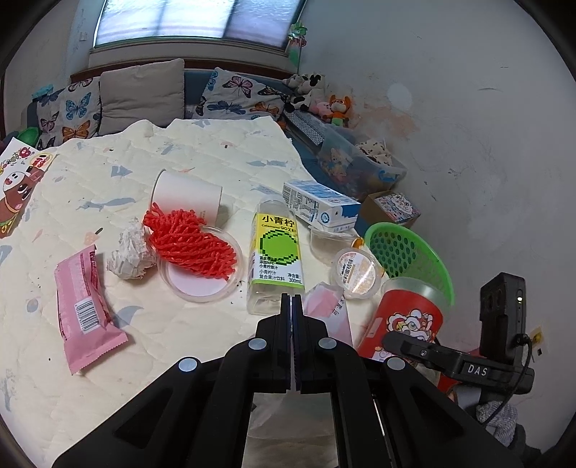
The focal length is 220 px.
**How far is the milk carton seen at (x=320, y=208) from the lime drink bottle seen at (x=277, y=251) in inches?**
roughly 4 in

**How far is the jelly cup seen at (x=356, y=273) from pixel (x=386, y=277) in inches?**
roughly 3 in

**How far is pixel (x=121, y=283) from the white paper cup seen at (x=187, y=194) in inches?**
roughly 5 in

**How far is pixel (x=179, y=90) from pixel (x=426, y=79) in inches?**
roughly 57 in

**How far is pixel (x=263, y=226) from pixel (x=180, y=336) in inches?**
roughly 6 in

